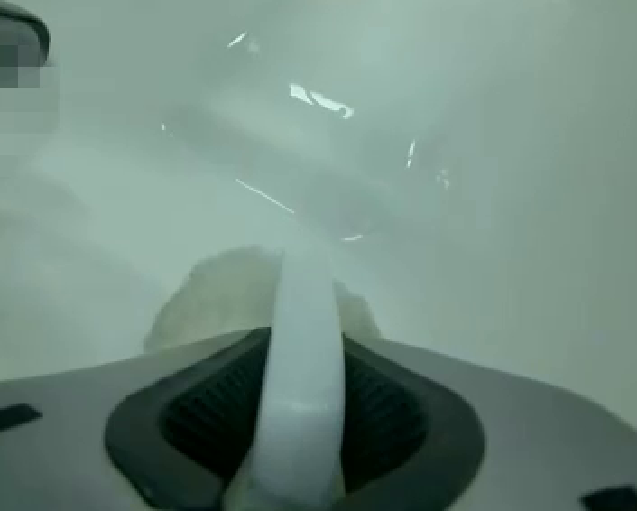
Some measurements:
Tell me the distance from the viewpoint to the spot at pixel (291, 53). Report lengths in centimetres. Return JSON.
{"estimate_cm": 42.4}
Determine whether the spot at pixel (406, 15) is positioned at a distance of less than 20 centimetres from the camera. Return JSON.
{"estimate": false}
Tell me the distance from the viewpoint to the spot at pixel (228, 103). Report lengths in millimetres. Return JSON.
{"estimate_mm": 418}
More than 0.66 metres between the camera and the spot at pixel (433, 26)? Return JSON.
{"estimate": false}
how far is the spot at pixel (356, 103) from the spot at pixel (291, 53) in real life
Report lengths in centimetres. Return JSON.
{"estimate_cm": 17.7}
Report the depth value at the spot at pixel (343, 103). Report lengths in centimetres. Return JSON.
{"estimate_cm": 40.6}
